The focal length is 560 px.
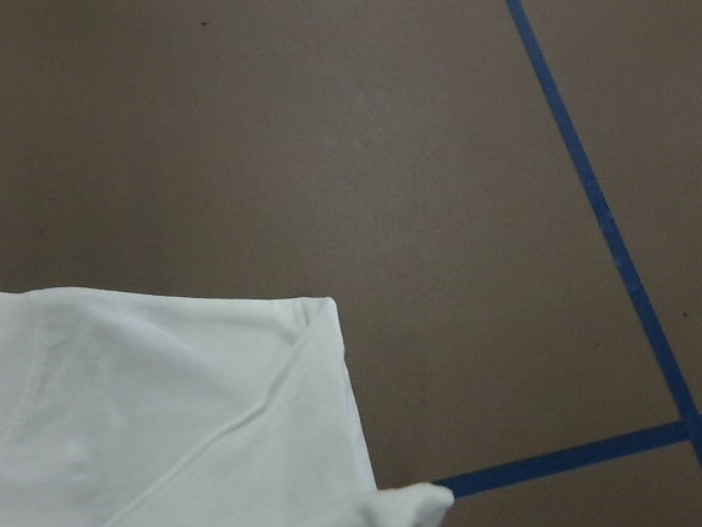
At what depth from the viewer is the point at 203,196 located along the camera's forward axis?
0.334m

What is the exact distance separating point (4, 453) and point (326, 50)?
0.302m

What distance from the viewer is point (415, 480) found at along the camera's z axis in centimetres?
27.7

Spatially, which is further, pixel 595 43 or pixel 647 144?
pixel 595 43

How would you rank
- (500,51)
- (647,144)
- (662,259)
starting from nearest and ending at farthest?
(662,259)
(647,144)
(500,51)

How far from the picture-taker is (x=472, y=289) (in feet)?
1.038

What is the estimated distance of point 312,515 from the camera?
0.258 metres

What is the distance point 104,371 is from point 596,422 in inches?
10.11

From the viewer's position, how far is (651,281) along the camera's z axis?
0.321m

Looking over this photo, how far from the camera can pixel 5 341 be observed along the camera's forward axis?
0.973 feet

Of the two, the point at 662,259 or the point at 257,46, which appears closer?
the point at 662,259

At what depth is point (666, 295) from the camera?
0.318 m

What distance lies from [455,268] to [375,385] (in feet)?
0.266

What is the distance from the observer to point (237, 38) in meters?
0.380

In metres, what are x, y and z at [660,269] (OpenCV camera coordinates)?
(0.177, 0.004, 0.324)

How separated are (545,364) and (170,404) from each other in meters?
0.198

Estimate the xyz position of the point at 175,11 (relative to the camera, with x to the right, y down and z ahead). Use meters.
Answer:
(-0.121, -0.174, 0.388)

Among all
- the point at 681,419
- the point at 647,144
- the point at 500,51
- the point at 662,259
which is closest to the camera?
the point at 681,419

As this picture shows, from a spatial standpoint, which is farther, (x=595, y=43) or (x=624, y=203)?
(x=595, y=43)

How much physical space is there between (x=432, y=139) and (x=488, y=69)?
0.068 metres

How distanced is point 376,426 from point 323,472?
36mm

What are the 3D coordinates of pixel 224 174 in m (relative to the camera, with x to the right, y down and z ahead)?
(-0.077, -0.054, 0.340)

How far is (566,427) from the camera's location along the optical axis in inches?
11.37
